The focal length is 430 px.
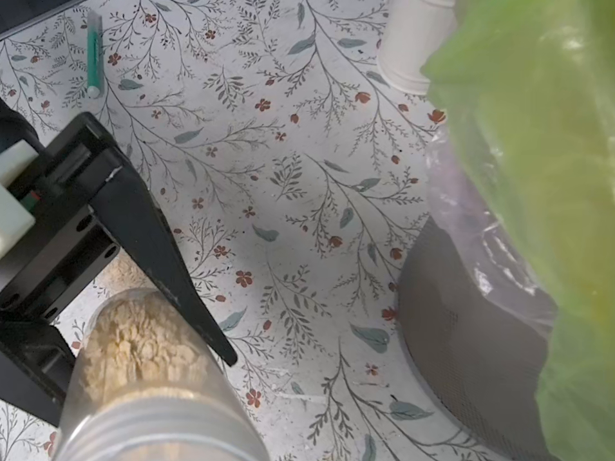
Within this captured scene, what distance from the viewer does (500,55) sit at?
0.606ft

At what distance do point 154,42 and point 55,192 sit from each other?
0.471 meters

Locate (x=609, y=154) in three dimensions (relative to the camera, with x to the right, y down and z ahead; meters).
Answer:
(0.075, -0.017, 0.147)

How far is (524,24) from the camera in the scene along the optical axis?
0.572ft

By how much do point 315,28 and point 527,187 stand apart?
447mm

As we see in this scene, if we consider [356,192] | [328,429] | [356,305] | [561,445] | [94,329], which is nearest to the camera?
[94,329]

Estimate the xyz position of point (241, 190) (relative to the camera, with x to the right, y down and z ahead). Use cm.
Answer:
(-7.2, -4.0, 46.1)

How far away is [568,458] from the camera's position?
207 millimetres

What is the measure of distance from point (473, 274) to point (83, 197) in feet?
0.586

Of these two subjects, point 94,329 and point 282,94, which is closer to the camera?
point 94,329

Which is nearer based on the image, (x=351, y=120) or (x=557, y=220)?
(x=557, y=220)

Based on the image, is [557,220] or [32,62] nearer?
[557,220]

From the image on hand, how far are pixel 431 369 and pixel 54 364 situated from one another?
0.290 metres

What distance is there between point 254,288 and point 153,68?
0.988 feet

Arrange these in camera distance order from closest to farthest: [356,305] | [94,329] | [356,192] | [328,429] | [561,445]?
[94,329] < [561,445] < [328,429] < [356,305] < [356,192]

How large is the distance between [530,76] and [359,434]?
0.285 metres

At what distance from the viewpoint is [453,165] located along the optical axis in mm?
268

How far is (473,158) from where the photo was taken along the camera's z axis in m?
0.206

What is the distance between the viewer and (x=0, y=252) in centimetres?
7.3

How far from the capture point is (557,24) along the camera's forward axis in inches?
6.49

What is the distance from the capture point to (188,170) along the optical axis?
46.7 cm

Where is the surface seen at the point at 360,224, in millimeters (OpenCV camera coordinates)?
(44, -4, 456)

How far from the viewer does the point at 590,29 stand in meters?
0.162
